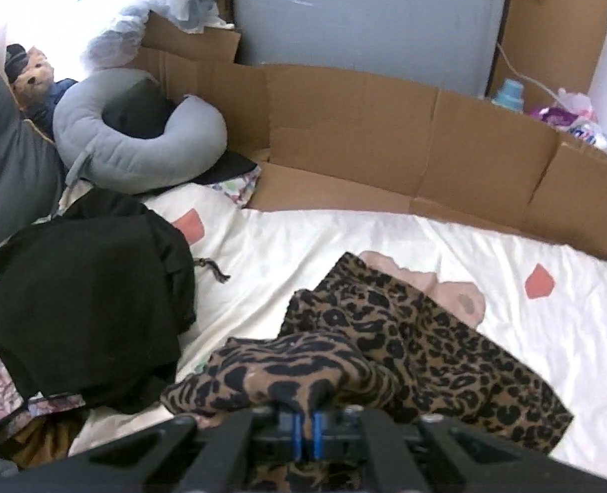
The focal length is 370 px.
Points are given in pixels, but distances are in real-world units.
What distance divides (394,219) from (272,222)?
0.661 ft

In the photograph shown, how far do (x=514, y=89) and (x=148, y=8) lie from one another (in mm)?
661

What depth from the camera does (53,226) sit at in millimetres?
396

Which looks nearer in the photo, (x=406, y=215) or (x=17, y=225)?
(x=17, y=225)

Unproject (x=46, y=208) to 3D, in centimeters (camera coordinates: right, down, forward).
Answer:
(-38.5, -7.2, 46.1)

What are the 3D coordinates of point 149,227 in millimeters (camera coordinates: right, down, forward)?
(-185, -27, 422)

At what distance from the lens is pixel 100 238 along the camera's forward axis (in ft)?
1.264

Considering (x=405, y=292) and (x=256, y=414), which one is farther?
(x=405, y=292)

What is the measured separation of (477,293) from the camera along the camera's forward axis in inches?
19.82

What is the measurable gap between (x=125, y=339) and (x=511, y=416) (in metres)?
0.444

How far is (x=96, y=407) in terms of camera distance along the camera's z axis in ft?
1.129

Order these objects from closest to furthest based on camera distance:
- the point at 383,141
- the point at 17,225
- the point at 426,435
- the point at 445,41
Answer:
the point at 426,435, the point at 17,225, the point at 445,41, the point at 383,141

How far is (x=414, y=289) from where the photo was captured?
473mm

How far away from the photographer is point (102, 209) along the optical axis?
44.7 cm

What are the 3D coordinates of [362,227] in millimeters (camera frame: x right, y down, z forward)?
(94, -31, 593)

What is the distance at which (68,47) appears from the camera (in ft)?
1.823

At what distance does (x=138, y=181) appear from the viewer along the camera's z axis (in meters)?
0.508

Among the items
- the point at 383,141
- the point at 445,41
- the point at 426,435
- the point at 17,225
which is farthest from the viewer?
the point at 383,141

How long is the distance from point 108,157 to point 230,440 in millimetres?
505

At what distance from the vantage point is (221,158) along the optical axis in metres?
0.659

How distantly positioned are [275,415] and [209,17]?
651mm

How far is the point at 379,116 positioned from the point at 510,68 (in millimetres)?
377

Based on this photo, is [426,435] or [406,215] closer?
[426,435]
